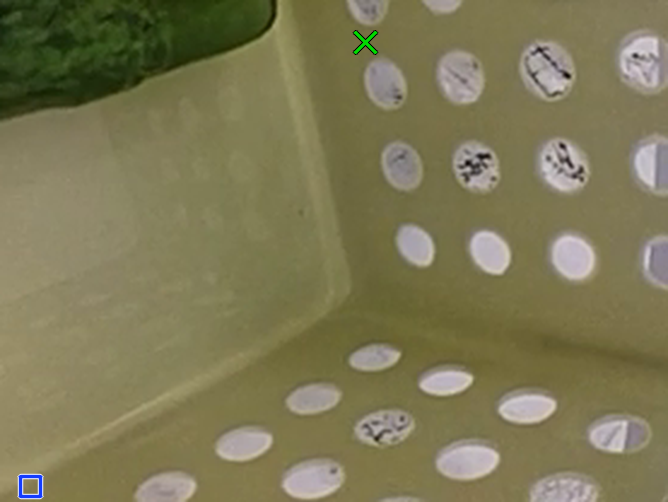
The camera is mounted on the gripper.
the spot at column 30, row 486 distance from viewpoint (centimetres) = 11.8
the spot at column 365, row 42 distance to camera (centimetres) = 13.6
